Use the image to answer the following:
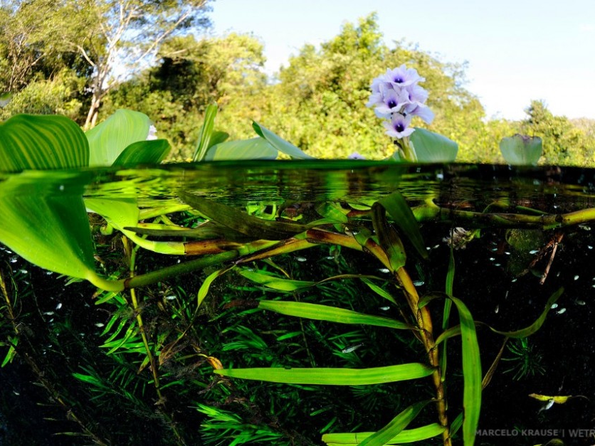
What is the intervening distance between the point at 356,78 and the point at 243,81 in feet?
5.47

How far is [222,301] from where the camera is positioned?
326 millimetres

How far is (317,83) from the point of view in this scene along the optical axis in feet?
23.0

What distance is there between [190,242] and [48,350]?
0.14 meters

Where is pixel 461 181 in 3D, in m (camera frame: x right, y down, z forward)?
(0.07, -0.02, 0.26)

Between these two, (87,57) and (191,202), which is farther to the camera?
(87,57)

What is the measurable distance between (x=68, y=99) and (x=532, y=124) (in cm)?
493

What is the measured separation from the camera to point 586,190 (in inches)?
10.9

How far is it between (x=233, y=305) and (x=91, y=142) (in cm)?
15

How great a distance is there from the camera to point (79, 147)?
0.87 ft

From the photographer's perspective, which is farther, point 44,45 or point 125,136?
point 44,45

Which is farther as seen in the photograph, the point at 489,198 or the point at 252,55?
the point at 252,55

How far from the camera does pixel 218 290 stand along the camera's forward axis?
12.8 inches

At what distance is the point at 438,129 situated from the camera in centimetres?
667

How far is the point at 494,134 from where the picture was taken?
6.46 m

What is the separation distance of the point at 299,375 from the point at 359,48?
7.64 metres

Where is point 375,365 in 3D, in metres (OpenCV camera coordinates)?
(0.04, 0.08, 0.33)

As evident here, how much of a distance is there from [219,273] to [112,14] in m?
7.71

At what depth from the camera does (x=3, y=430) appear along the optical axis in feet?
1.35

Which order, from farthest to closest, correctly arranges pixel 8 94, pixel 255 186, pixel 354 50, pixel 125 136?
pixel 354 50 > pixel 8 94 > pixel 125 136 > pixel 255 186

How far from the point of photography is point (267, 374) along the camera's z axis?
0.30 m

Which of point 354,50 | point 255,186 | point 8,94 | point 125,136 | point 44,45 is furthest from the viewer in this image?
point 354,50

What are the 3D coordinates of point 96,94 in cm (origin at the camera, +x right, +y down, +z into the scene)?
(-234, -150, 660)
